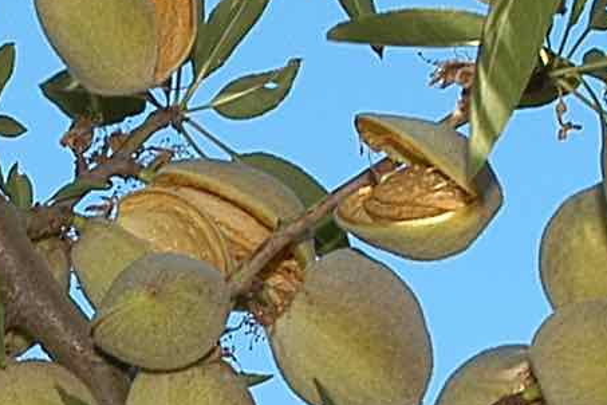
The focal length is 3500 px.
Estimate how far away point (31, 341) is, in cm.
86.5
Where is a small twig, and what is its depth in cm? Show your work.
Position in the image: (294, 232)
Edges: (228, 288), (373, 166)
Span in the image = √((373 − 228)² + (288 − 166)²) = 189 px
Real span ≈ 4.5 cm
Depth = focal length × real span ÷ span in the image = 3500 × 4.5 ÷ 189 = 83.3 cm
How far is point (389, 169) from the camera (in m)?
0.844
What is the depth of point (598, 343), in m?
0.821
